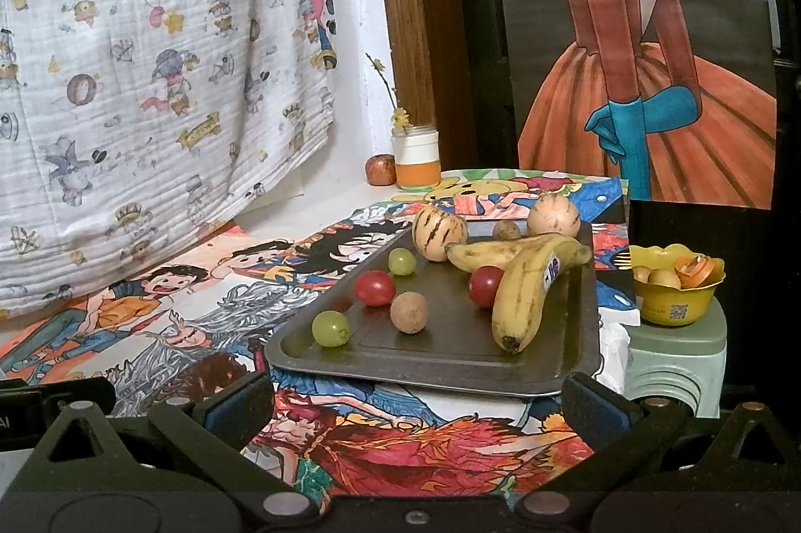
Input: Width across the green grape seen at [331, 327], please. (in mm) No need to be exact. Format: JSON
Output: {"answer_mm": 25}
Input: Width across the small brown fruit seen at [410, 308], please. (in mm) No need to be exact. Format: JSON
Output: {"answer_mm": 25}
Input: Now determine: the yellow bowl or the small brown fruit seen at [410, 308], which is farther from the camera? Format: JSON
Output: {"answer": "yellow bowl"}
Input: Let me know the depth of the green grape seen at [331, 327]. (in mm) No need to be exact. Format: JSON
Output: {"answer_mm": 284}
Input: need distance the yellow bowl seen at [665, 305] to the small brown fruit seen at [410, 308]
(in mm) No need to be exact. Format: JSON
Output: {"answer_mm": 578}
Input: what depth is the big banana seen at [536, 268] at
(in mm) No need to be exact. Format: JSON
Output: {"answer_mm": 278}
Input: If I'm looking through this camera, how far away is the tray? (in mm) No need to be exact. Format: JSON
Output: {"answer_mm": 268}
